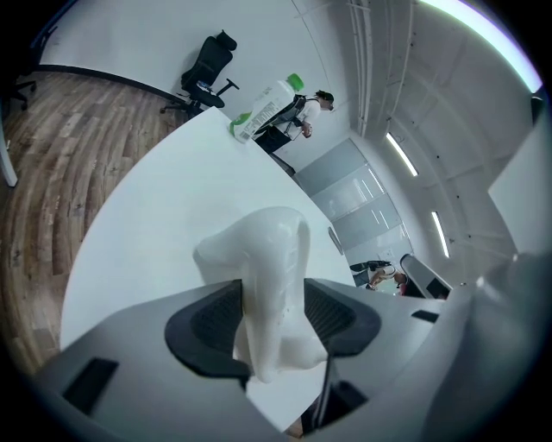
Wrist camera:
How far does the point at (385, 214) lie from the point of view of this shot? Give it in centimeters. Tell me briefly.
About 344.1 centimeters.

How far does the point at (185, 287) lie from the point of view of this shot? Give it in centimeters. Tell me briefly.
About 8.7 centimeters.

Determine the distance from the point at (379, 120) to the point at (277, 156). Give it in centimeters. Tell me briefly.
It's about 343.7 centimeters.

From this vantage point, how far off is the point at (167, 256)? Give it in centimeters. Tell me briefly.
8.8 centimeters, roughly.

